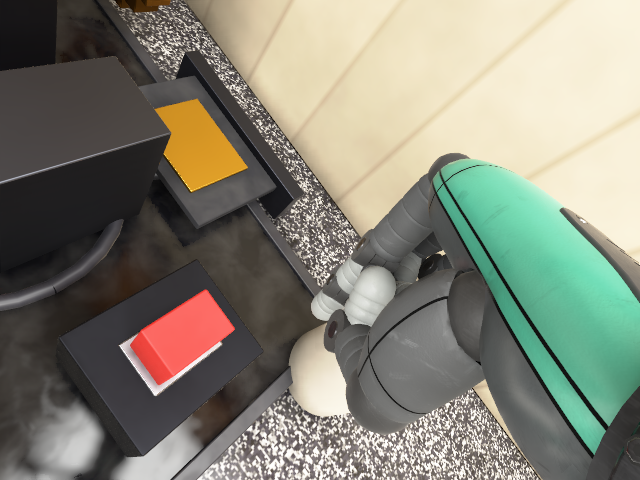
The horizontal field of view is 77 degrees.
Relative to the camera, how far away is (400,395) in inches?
4.19

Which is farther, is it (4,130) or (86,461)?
(86,461)

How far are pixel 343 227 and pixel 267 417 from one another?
323mm

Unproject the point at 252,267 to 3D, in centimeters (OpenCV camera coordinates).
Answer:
(-9.0, 3.7, 53.6)

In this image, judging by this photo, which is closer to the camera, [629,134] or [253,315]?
[629,134]

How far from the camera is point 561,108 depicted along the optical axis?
1.408ft

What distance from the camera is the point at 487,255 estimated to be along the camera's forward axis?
0.308 ft

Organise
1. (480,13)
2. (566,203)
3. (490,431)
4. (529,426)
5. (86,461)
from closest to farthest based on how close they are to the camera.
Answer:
1. (529,426)
2. (86,461)
3. (480,13)
4. (566,203)
5. (490,431)

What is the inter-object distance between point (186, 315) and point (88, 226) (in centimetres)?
17.8

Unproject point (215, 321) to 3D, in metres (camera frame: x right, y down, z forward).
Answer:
(-0.089, 0.069, 0.343)

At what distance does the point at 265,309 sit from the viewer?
0.520 metres

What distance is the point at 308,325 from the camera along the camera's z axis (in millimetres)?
544

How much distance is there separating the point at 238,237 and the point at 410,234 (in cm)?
42.0

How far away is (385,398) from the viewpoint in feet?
0.362

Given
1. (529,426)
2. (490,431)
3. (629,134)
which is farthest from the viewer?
(490,431)

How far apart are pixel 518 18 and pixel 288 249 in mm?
382

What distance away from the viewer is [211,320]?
341 millimetres

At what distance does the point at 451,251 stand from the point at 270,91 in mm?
629

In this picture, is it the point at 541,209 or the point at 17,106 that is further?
the point at 17,106

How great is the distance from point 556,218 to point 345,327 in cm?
8.1

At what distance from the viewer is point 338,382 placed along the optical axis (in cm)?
42.2

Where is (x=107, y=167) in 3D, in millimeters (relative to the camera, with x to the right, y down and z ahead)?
(-182, -62, 345)

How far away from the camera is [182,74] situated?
59.1 cm
